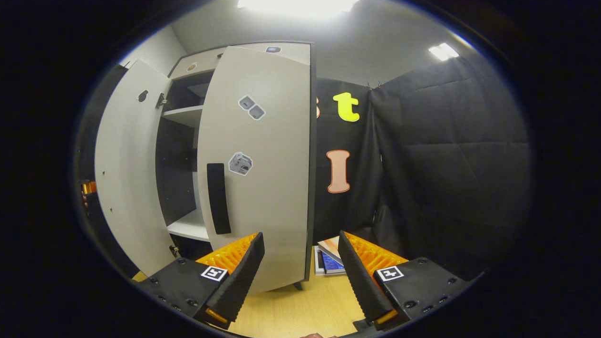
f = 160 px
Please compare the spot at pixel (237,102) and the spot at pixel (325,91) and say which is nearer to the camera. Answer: The spot at pixel (237,102)
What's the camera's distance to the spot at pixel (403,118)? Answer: Approximately 69 cm
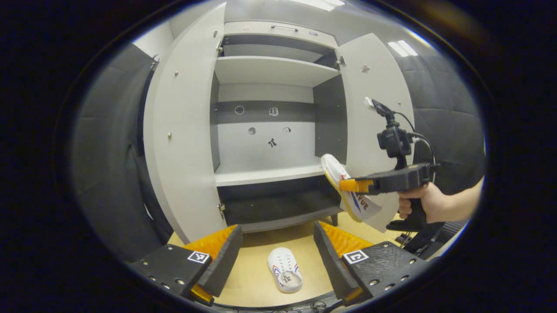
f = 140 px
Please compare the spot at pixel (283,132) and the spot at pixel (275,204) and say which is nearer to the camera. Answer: The spot at pixel (275,204)
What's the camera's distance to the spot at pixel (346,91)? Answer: Approximately 45 cm
